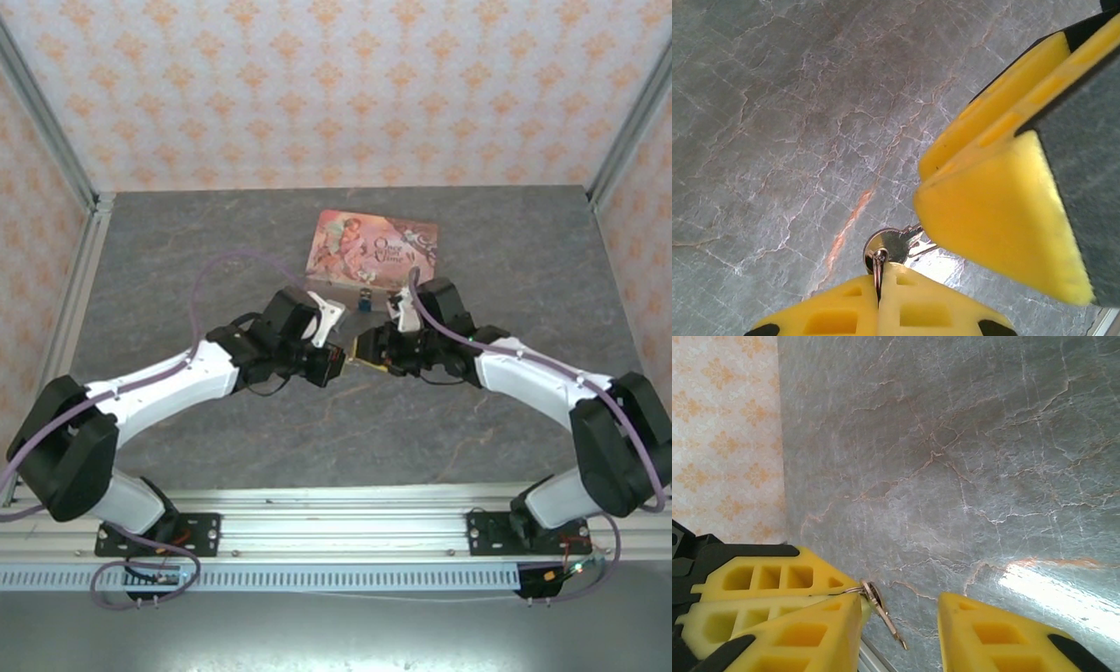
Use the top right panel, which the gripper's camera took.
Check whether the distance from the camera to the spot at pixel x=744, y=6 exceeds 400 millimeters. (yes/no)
No.

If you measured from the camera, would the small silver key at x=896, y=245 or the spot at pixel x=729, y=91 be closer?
The small silver key at x=896, y=245.

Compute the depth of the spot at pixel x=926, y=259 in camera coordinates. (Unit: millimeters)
221 millimeters.

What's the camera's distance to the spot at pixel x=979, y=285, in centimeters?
23.4 centimeters.

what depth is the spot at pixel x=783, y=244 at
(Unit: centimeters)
18.5 centimeters.

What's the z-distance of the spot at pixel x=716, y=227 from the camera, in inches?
6.8 inches.

